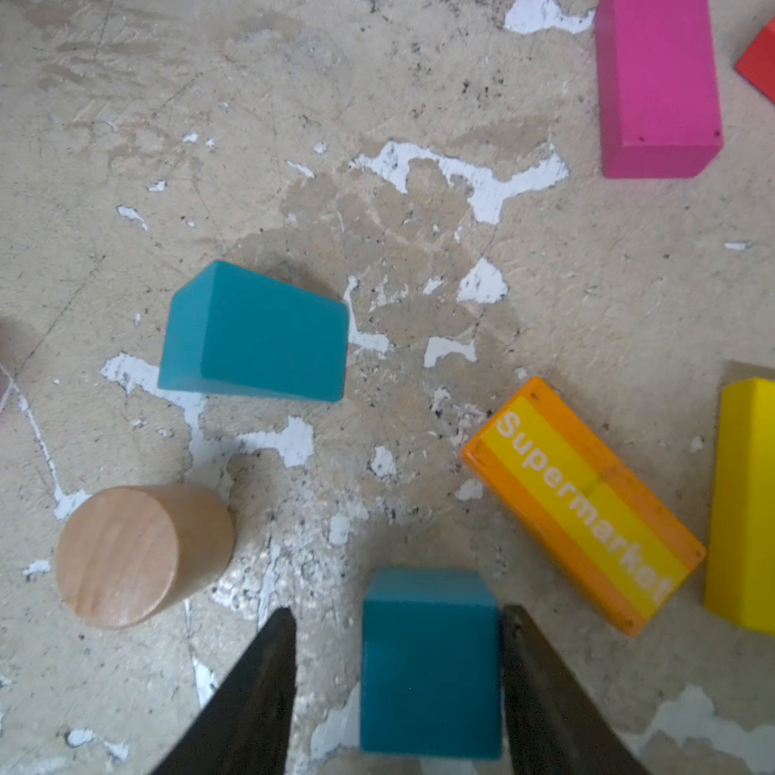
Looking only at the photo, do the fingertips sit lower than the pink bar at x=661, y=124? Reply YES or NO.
YES

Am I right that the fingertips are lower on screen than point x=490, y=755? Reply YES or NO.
NO

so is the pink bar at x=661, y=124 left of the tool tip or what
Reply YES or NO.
NO

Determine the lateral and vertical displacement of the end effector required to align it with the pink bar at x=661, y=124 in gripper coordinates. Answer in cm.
right by 8.0 centimeters, then up by 9.4 centimeters

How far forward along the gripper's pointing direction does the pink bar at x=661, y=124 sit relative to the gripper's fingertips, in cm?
around 8.3 centimeters

